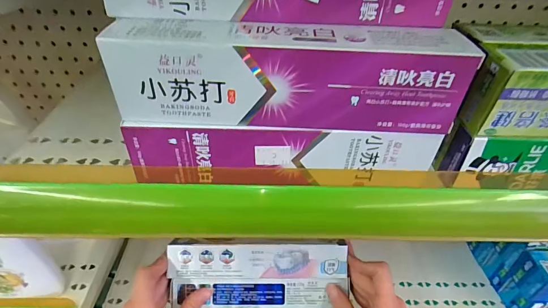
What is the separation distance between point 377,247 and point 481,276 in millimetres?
141

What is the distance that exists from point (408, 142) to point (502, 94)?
0.187 ft

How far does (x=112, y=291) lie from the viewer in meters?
0.41

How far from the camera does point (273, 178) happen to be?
22.4cm

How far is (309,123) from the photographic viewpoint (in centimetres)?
19.4

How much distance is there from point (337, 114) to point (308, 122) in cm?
1.7

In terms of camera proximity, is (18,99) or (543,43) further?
(18,99)

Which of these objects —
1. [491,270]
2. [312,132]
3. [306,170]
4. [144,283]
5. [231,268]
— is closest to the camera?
[312,132]

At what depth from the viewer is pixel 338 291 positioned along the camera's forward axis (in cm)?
36.3

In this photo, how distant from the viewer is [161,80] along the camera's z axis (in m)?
0.18

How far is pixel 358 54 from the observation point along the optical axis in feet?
0.56

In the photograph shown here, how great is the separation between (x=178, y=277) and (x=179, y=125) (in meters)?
0.23

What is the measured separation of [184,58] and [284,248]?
0.25 metres

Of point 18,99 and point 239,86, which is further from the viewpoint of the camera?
point 18,99

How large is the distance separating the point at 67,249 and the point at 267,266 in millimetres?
257

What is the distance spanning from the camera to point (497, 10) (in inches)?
18.78

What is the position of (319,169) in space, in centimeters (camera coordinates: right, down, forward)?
(3.1, 1.0, 22.0)

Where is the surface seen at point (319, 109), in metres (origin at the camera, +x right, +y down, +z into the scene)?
(0.027, -0.026, 0.189)

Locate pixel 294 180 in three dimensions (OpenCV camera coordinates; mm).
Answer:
(14, 18, 225)

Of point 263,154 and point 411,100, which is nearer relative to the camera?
point 411,100

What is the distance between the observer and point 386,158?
214 millimetres

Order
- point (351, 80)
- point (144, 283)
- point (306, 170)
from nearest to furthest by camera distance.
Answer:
point (351, 80) → point (306, 170) → point (144, 283)

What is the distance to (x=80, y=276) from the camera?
385 mm
